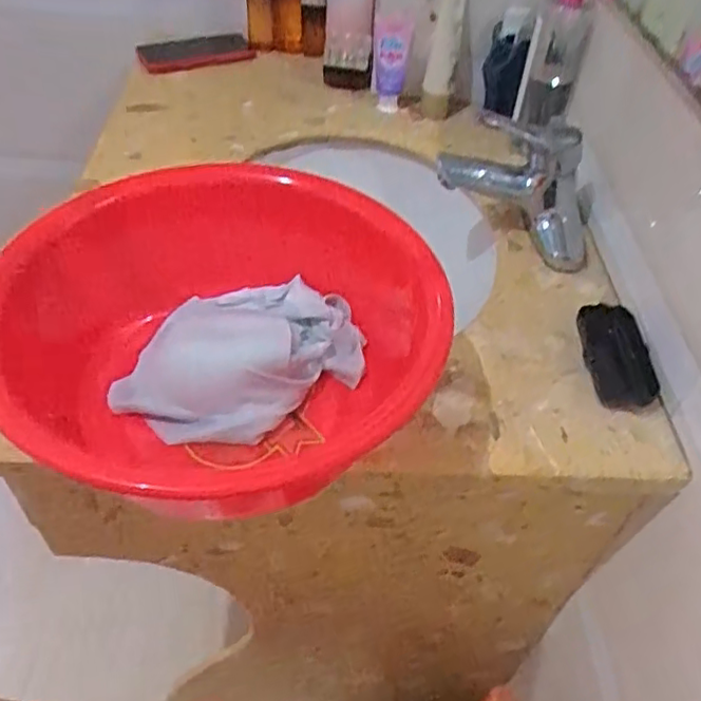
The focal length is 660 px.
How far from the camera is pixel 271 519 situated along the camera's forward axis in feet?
2.03

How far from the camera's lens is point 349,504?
0.60 metres

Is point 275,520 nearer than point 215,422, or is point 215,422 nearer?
point 215,422

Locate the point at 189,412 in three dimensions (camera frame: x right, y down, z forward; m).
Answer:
(-0.126, 0.048, 0.518)

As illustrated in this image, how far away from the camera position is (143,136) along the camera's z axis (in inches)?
33.91

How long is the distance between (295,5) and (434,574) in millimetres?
941

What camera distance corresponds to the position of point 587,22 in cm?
80.2

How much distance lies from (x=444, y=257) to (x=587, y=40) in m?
0.31

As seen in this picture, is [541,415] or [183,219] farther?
[183,219]

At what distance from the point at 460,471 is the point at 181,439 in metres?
0.22

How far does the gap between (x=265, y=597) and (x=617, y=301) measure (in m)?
0.48

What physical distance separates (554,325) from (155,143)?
57.7 cm

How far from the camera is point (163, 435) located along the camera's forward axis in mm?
514

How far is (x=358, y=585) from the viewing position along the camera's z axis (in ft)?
2.40

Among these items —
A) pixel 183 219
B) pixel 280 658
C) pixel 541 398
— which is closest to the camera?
pixel 541 398

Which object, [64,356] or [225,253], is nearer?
[64,356]

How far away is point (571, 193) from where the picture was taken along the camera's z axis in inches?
27.58

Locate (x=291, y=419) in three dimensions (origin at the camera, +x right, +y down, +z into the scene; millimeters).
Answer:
(-46, 55, 527)

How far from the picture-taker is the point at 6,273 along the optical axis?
525mm

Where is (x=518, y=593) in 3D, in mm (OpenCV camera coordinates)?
(190, 275, 751)

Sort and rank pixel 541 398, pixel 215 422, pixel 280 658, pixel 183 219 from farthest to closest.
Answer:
pixel 280 658 > pixel 183 219 > pixel 541 398 > pixel 215 422

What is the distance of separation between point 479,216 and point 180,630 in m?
1.04

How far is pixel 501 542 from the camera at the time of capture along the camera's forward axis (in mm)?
660
